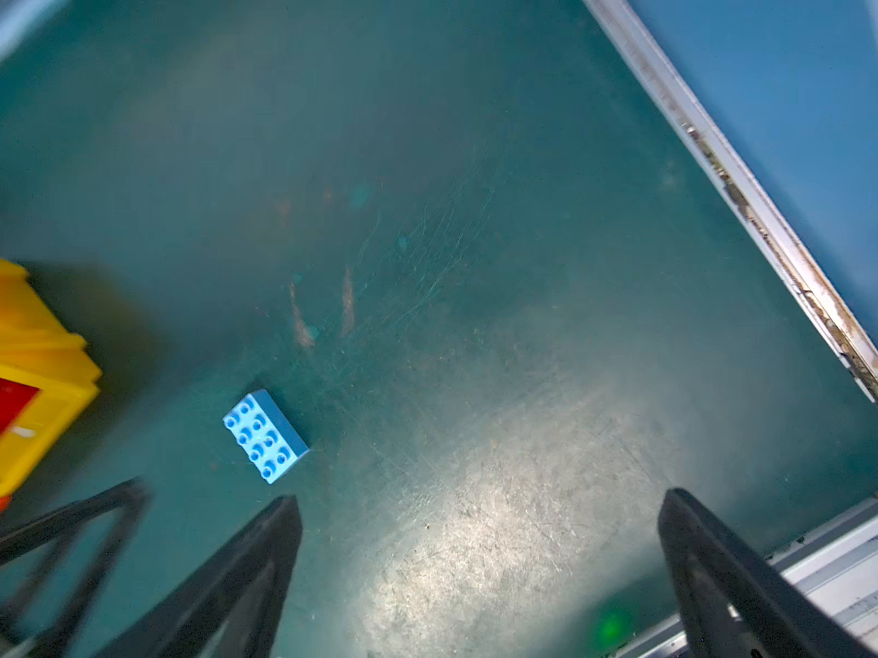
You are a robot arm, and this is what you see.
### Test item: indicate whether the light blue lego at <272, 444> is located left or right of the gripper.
left

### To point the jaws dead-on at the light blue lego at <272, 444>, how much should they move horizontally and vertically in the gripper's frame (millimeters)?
left by 150 mm and down by 136 mm

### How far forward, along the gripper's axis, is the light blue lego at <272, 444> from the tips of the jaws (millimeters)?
157 mm

